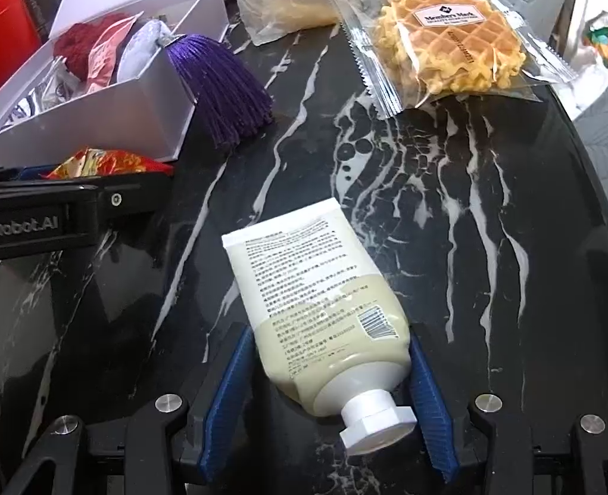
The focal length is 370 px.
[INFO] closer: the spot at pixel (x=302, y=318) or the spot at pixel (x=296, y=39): the spot at pixel (x=302, y=318)
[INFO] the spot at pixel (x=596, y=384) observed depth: 10.1 centimeters
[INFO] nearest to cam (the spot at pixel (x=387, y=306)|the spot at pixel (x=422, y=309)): the spot at pixel (x=387, y=306)
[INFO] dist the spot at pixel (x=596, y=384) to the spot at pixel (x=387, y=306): 9.4 centimeters
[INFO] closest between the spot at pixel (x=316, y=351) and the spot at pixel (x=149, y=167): the spot at pixel (x=316, y=351)
